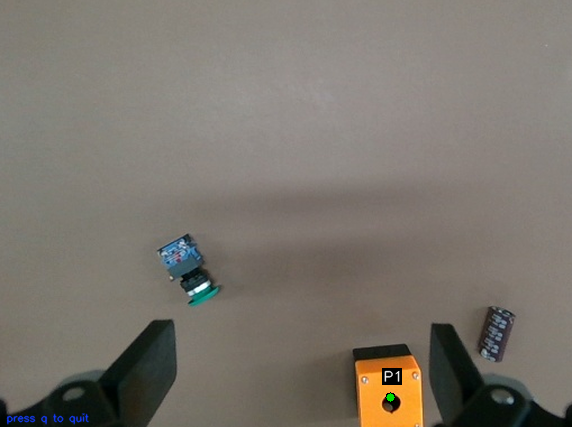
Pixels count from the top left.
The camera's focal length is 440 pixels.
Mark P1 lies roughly 0.41 m from the fingertips.
